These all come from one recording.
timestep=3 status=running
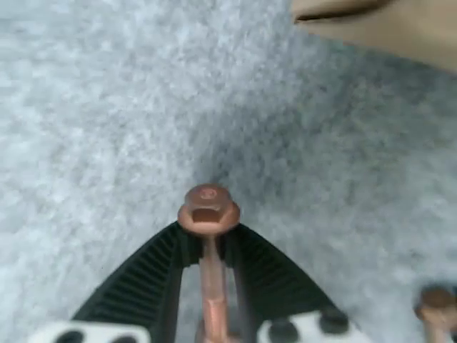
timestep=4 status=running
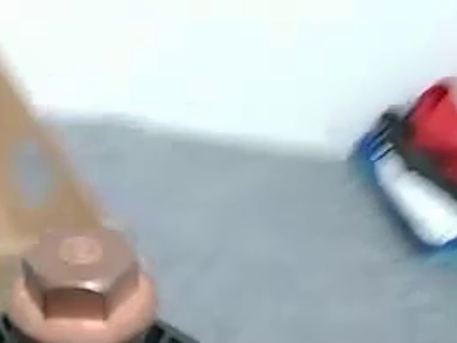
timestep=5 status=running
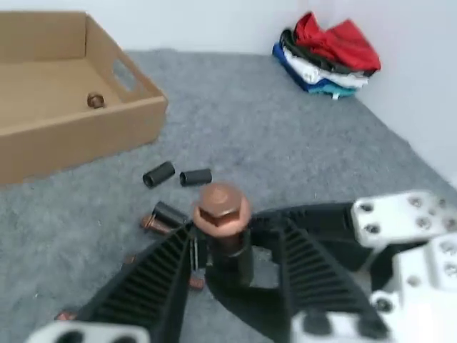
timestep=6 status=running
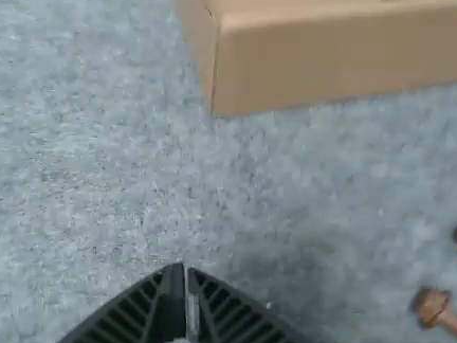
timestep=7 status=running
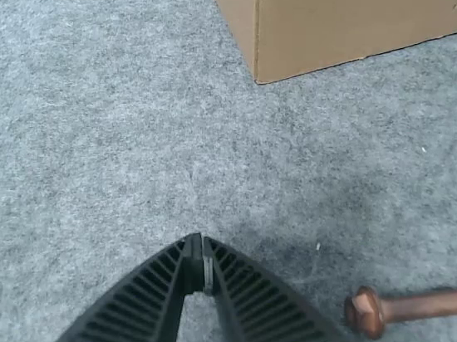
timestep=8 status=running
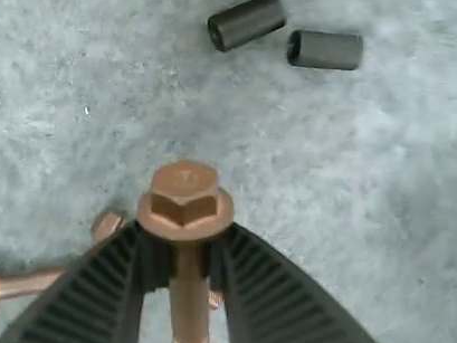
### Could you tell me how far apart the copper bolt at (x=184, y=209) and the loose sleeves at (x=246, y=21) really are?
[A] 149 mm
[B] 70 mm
A

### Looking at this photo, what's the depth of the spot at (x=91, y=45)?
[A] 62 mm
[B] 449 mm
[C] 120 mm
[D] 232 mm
D

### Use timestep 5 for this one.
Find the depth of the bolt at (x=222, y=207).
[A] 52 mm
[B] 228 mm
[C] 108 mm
C

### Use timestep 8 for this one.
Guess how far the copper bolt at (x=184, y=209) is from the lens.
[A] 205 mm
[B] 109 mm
B

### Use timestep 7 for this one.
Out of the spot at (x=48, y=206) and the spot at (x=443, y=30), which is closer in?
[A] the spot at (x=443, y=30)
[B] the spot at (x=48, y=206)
B

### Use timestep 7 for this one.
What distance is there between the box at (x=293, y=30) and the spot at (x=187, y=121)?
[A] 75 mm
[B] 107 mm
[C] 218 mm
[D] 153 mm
A

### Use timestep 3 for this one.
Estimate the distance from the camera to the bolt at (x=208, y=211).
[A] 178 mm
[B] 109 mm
B

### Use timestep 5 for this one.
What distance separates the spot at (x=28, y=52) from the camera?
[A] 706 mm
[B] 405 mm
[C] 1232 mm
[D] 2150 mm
B

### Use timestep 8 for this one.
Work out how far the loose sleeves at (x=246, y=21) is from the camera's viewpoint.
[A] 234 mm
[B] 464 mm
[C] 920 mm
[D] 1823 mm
A

